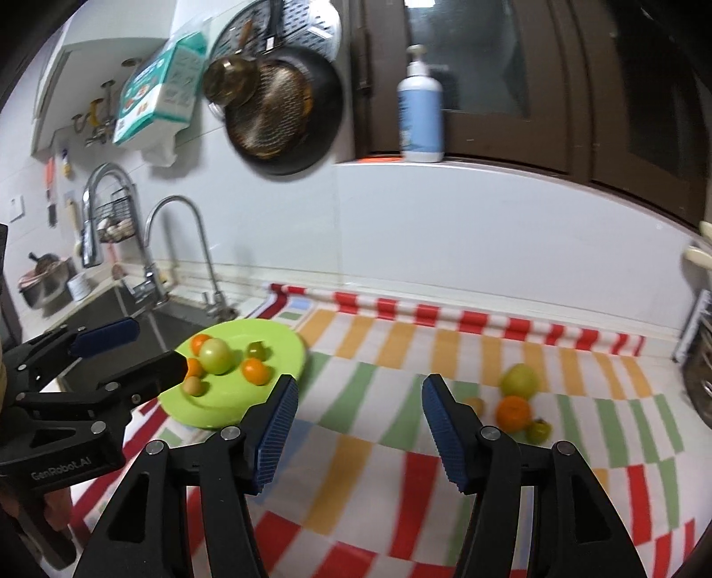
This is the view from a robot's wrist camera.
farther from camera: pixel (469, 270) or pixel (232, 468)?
Pixel (469, 270), I'd say.

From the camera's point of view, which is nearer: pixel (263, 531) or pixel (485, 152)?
Should be pixel (263, 531).

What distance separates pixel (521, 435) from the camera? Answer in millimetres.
Estimated at 239 millimetres.

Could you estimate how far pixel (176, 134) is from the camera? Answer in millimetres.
Somewhere near 423 millimetres.

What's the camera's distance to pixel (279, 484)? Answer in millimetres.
Looks like 211 millimetres.

